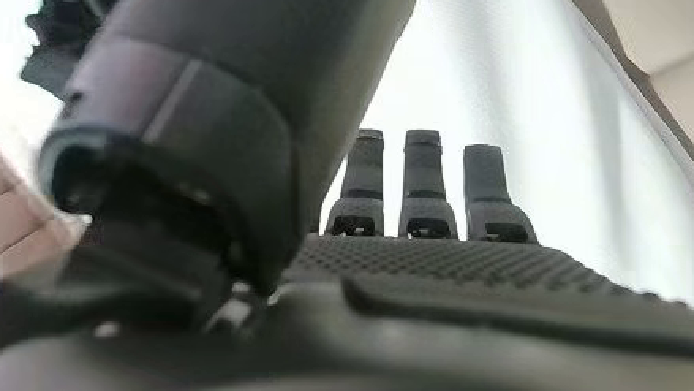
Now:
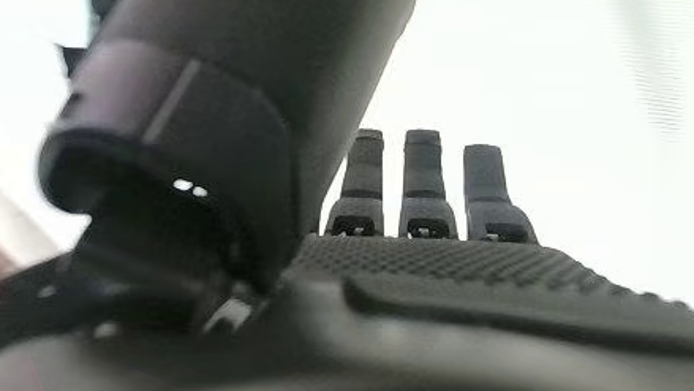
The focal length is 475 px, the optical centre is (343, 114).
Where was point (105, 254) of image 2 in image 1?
on the gripper
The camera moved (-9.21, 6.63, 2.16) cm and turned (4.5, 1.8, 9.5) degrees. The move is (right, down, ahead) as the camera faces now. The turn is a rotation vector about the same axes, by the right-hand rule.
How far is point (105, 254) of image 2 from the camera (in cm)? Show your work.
Same point in image 1: it moves with the camera, so can't triangulate
Depth by eye ~ 5.3 cm
